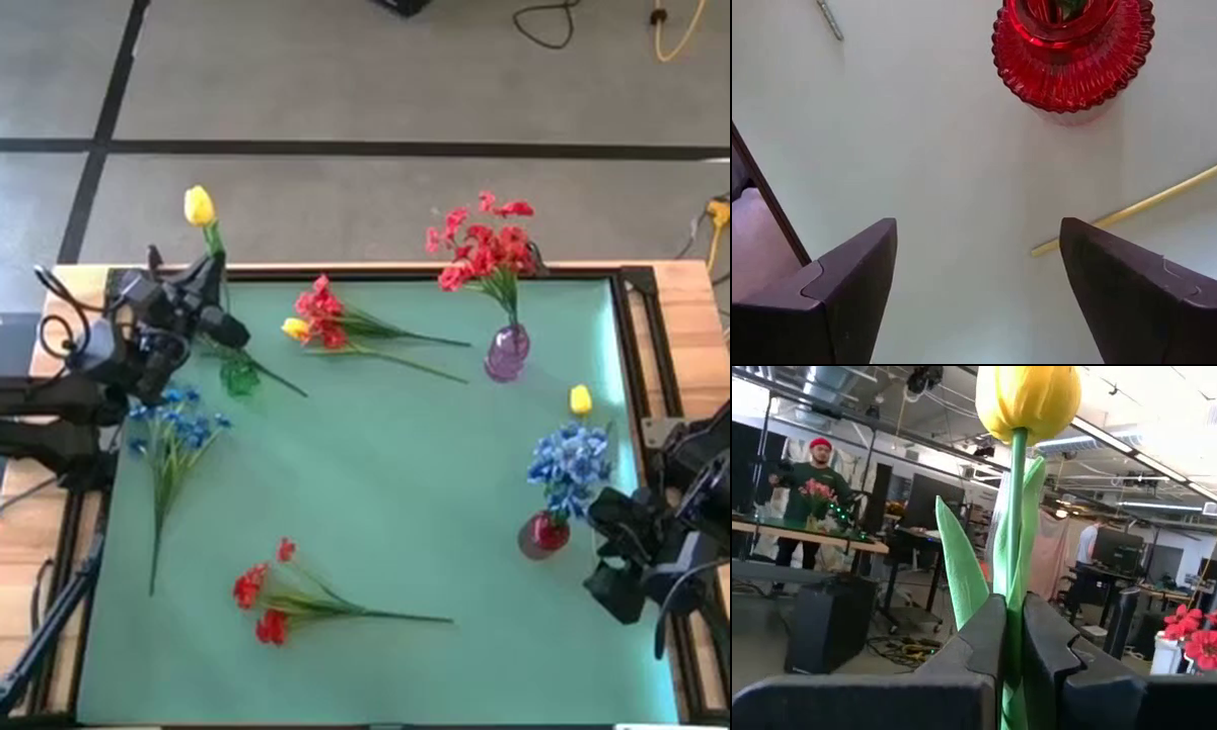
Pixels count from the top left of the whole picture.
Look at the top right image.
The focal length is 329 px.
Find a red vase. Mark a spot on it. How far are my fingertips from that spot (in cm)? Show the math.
Where the fingertips would meet: pixel (987, 235), depth ≈ 10.9 cm
Red vase: pixel (1073, 51), depth ≈ 9.9 cm
Forward = object depth − fingertip depth = 9.9 − 10.9 = -1.0 cm
Right of the fingertips ≈ 2.5 cm
Down from the fingertips ≈ -5.7 cm
Total distance = √(forward² + right² + down²) = √((-1.0)² + 2.5² + (-5.7)²) = 6.3 cm
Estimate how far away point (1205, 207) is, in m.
0.189
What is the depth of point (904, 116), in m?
0.249
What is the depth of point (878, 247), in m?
0.082
